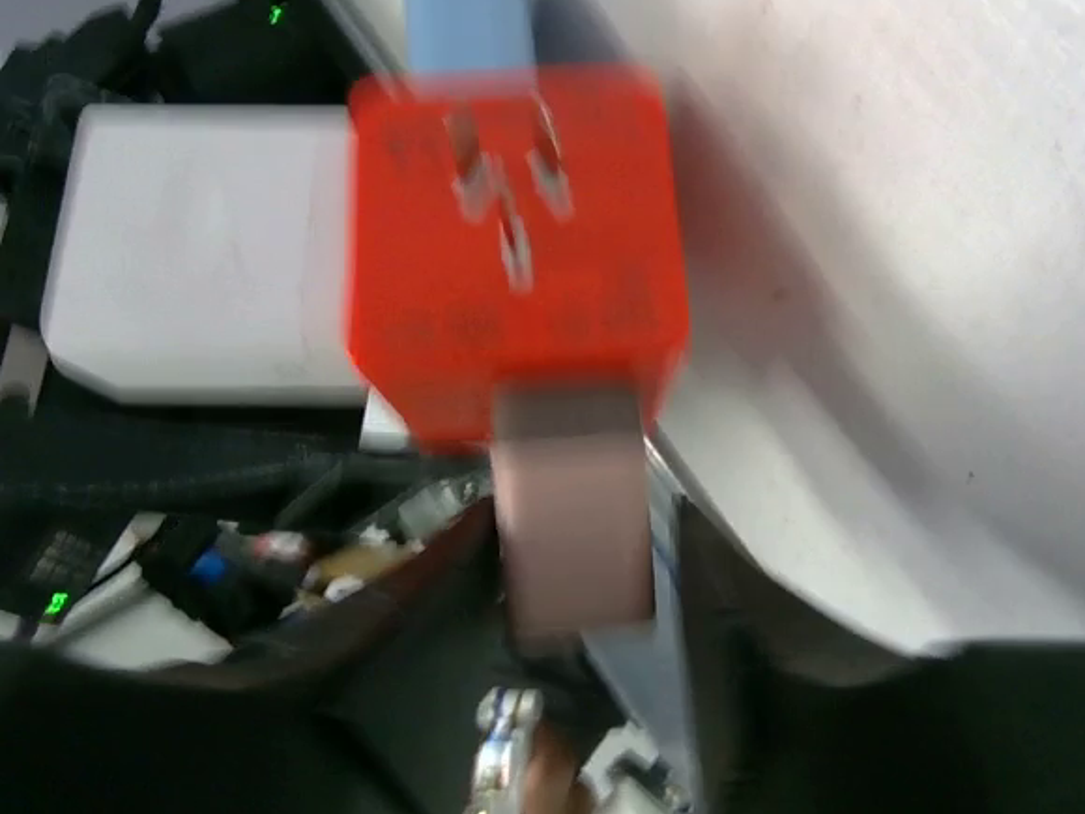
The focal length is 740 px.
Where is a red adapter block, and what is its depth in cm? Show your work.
Pixel: (517, 242)
Edges: (352, 267), (679, 245)
Span in pixels = √((679 - 352)² + (267 - 245)²) = 328 px
Physical span ≈ 5.7 cm
Distance = focal length · physical span / span in pixels = 740 · 5.7 / 328 = 12.9 cm
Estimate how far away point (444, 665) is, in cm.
9.5
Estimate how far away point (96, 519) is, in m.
0.251
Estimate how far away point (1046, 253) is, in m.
0.097
